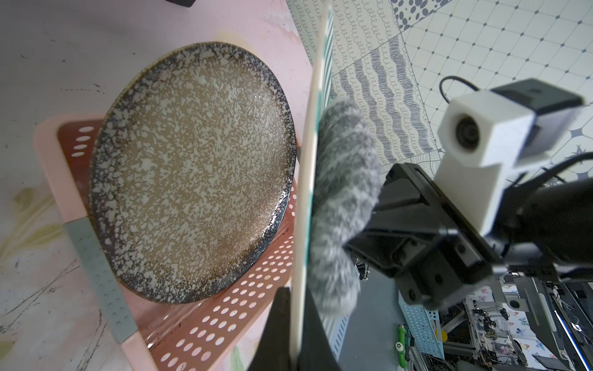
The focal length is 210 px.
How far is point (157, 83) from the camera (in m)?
0.167
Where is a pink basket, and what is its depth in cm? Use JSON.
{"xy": [192, 334], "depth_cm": 21.2}
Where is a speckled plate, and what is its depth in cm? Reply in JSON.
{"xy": [192, 164], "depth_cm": 21.2}
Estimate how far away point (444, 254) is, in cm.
15.0
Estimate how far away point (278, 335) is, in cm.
6.7
